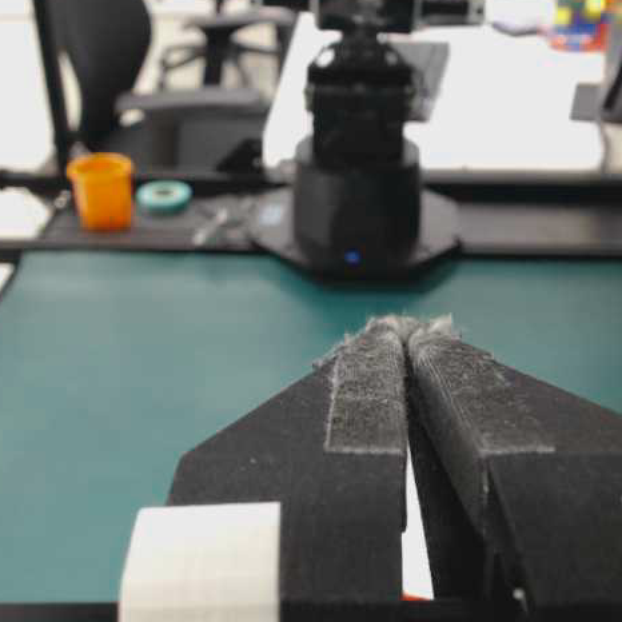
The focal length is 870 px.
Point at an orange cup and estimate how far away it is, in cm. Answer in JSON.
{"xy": [102, 190], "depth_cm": 85.8}
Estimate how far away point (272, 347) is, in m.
0.696
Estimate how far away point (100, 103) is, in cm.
151.8
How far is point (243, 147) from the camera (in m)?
1.002
